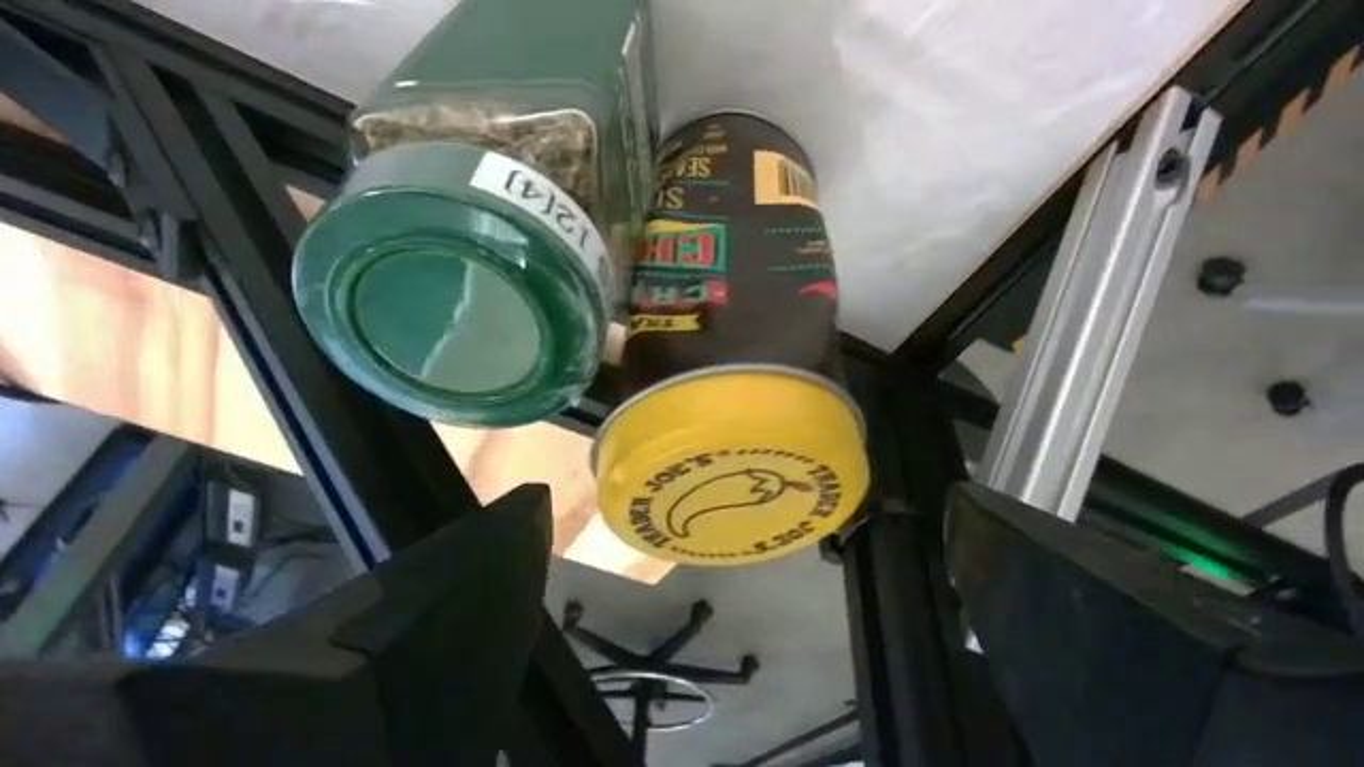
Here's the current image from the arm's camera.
If the image were rotated 180 degrees, which side of the yellow lid at (x=732, y=457) would the green-lidded jar at (x=465, y=254) be on, left or right? Answer: Right.
If the green-lidded jar at (x=465, y=254) should be pushed away from the yellow lid at (x=732, y=457), do the fingers go on its left or right side in the camera image? Answer: Right.
